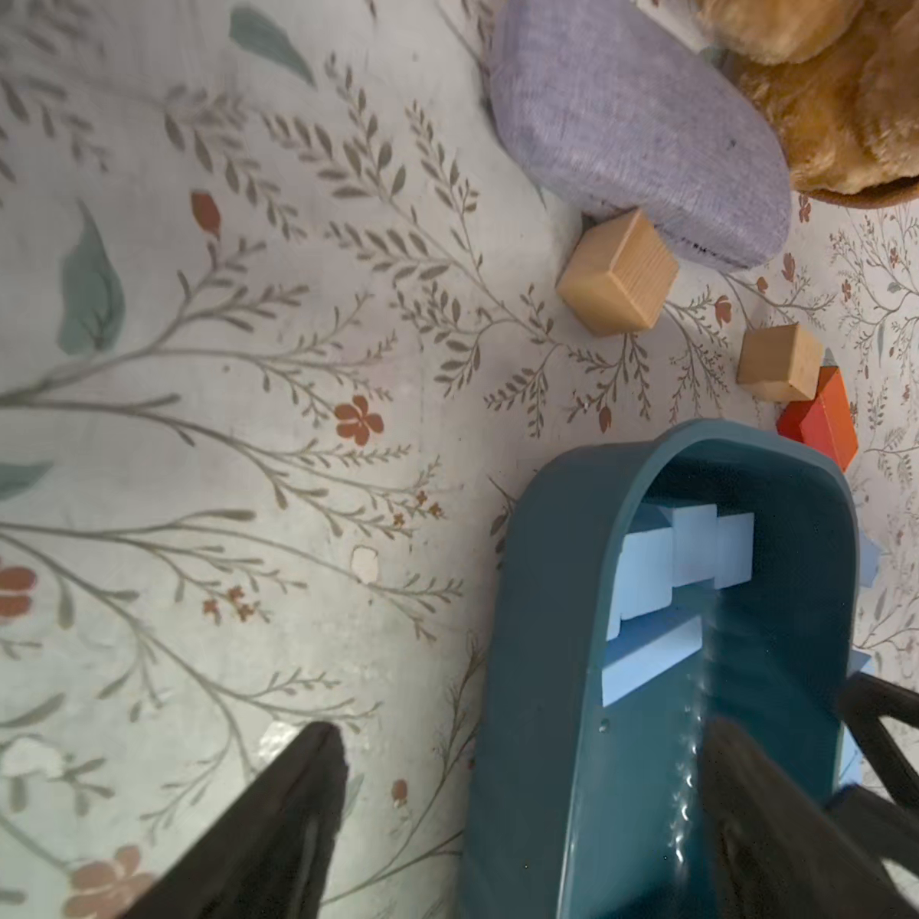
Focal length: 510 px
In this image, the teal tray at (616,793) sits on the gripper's right.
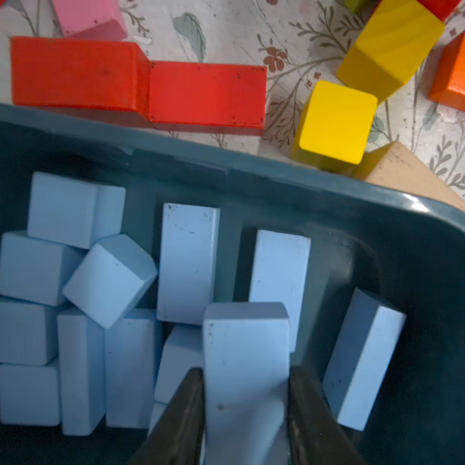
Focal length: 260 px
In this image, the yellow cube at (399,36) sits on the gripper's right.
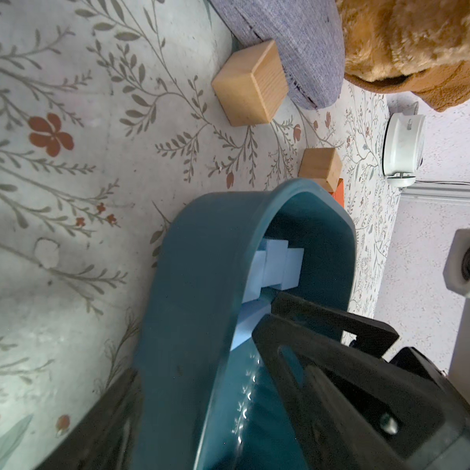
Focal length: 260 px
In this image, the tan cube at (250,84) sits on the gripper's right.
